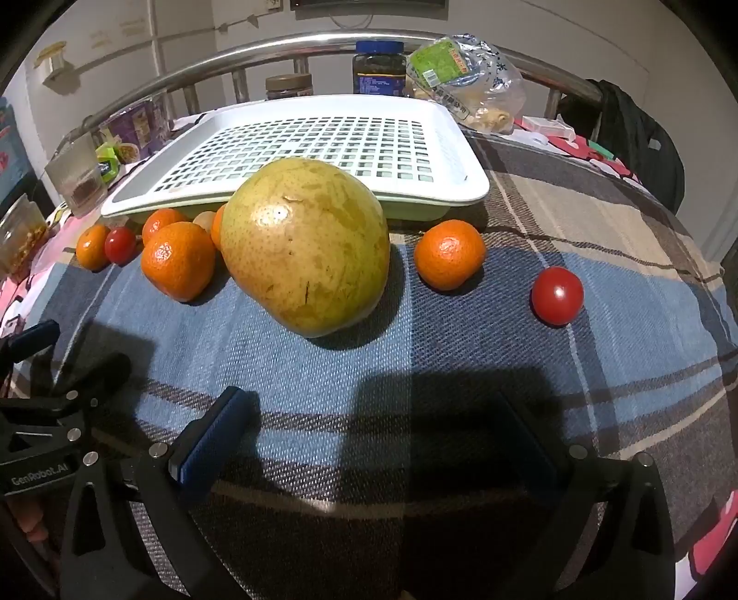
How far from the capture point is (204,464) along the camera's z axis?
0.218ft

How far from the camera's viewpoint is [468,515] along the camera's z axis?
81mm

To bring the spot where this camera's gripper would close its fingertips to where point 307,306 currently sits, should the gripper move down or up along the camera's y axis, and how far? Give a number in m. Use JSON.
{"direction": "up", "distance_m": 0.037}

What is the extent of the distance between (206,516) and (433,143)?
32.2cm

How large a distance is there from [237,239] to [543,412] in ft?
0.471

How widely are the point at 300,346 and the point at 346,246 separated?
56mm

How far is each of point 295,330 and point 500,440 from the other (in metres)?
0.089

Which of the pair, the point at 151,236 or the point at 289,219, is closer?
the point at 289,219

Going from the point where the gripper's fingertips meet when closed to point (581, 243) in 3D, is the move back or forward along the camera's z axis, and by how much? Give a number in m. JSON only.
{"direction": "forward", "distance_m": 0.044}

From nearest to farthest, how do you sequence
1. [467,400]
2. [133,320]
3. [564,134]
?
[467,400]
[133,320]
[564,134]

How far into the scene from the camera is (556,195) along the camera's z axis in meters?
0.216

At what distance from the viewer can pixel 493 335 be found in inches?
5.04

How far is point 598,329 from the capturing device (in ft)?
0.420

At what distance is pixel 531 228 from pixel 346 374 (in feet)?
0.557

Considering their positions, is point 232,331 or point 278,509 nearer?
point 278,509

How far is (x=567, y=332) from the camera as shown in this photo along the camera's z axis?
0.128 meters

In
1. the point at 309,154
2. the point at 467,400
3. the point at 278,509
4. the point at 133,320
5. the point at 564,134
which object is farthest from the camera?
the point at 564,134

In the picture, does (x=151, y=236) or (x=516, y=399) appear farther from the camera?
(x=151, y=236)

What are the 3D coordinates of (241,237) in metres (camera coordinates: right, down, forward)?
(-0.043, -0.024, 0.088)

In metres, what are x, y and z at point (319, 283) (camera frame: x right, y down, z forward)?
(-0.015, -0.008, 0.089)

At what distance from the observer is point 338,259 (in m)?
0.090

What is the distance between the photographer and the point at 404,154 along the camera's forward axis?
8.63 inches

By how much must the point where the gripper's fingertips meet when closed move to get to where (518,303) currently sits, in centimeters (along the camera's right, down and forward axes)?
(8.2, -3.9, 1.0)

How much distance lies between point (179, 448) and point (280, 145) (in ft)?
0.900

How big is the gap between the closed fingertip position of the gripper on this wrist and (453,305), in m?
0.058

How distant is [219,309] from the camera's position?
0.137 metres

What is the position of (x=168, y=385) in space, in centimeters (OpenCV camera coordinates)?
(-9.6, 3.7, 10.9)
